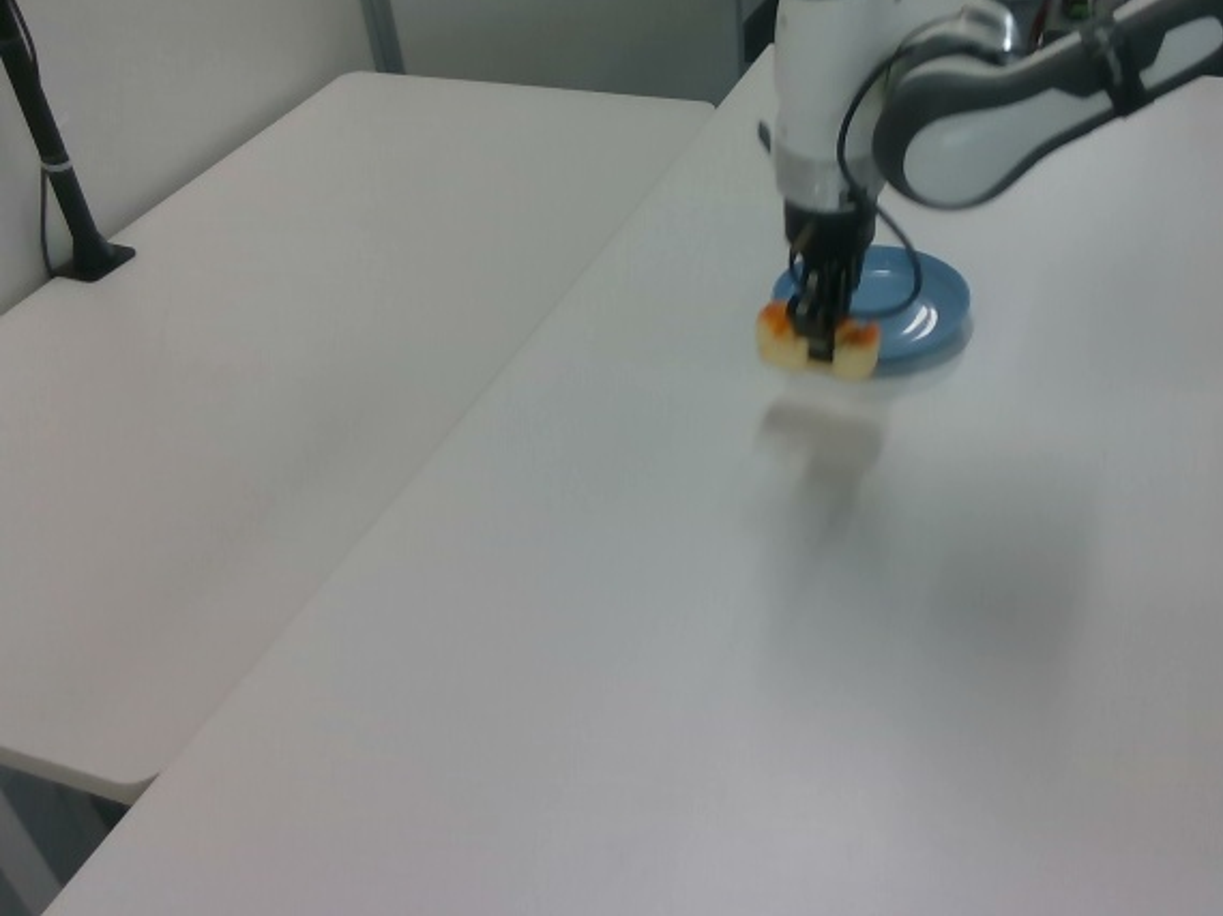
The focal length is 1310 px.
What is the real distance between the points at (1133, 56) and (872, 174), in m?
0.226
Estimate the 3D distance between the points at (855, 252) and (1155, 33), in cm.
29.9
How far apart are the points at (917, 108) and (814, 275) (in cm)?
22.3
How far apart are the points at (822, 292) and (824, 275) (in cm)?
1.6
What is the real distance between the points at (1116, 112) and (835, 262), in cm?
26.6
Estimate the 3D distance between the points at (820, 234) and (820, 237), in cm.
0.2
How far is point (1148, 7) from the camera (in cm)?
80.0
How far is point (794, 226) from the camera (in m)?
1.028
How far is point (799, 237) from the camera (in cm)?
102.9
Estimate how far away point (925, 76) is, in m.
0.860
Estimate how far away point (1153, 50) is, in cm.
80.4
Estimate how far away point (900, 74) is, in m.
0.894
